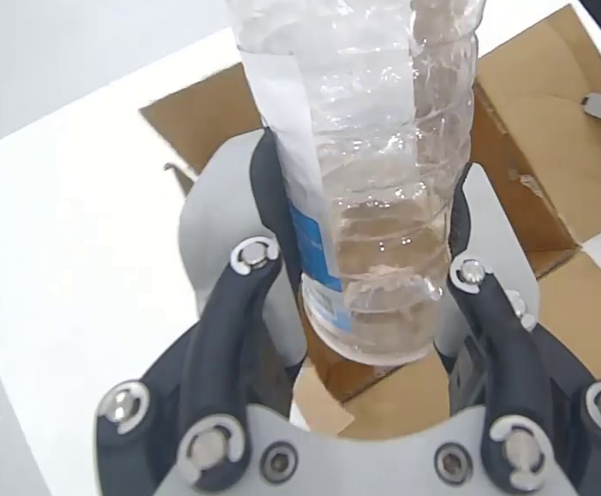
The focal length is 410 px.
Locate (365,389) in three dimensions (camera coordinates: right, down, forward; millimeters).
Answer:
(60, 128, 394)

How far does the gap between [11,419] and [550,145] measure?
1.420m

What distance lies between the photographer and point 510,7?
0.552 metres

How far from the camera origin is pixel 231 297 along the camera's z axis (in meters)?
0.087

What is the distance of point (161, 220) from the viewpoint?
1.929 feet

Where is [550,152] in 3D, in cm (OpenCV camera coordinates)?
(24.8, -9.1, 36.5)

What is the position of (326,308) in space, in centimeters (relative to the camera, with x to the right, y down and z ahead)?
(0.9, 2.0, 14.1)

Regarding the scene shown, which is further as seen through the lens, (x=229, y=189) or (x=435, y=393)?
(x=435, y=393)

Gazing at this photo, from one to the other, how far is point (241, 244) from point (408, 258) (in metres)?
0.051

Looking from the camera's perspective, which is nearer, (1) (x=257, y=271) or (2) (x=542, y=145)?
(1) (x=257, y=271)

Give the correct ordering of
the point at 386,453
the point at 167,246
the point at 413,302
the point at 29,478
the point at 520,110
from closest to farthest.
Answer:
the point at 386,453 < the point at 413,302 < the point at 520,110 < the point at 167,246 < the point at 29,478

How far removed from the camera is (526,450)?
6.2 cm

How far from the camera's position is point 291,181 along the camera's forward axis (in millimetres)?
114

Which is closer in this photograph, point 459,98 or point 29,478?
point 459,98

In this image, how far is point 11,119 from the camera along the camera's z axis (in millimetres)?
1284

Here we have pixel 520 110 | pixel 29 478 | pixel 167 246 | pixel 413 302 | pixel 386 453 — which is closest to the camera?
pixel 386 453

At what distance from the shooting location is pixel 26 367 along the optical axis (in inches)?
23.29

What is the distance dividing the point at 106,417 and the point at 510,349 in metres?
0.073

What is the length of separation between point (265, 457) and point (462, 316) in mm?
45

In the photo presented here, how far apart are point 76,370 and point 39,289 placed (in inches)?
4.56

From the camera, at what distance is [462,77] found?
0.091m

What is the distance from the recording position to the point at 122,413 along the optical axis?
0.082 metres

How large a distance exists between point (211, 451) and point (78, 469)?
2.020 ft
